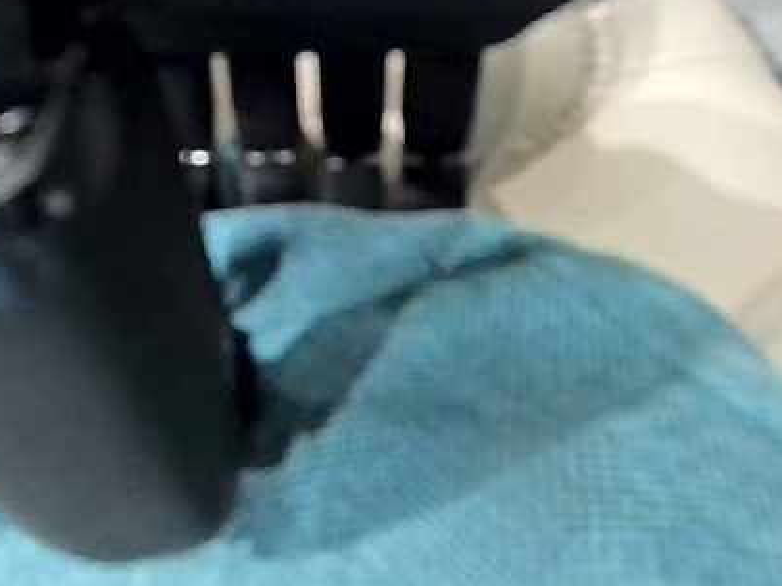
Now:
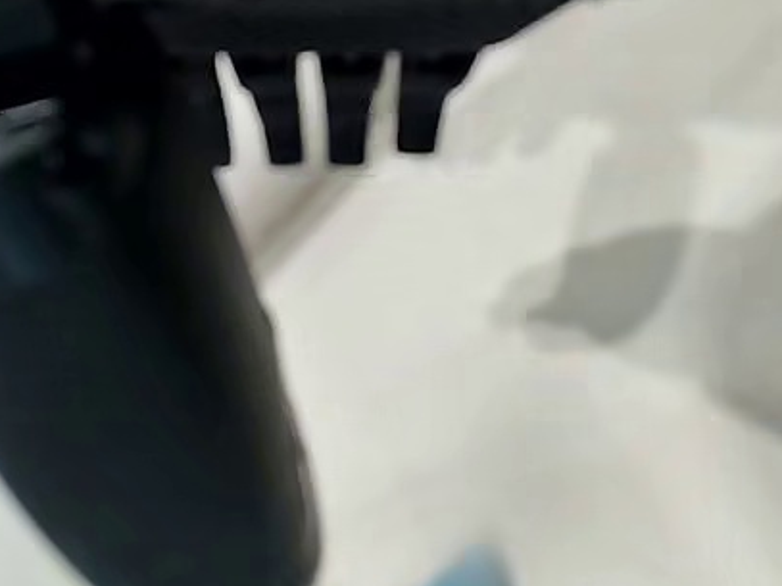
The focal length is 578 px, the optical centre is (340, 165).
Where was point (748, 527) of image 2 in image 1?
out of view
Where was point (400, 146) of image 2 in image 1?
on the gripper
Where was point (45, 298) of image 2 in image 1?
on the gripper
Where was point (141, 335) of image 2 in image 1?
on the gripper
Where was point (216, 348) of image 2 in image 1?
on the gripper
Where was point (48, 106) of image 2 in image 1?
on the gripper
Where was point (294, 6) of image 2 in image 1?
on the gripper
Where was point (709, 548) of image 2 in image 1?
out of view
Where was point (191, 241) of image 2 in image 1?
on the gripper
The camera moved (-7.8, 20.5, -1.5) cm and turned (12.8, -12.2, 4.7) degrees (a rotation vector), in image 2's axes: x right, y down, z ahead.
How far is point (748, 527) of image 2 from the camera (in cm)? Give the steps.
Same point in image 1: out of view, so can't triangulate
Estimated depth ≈ 18.3 cm
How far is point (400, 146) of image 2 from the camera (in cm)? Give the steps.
Same point in image 1: it moves with the camera, so can't triangulate
Estimated depth ≈ 13.7 cm
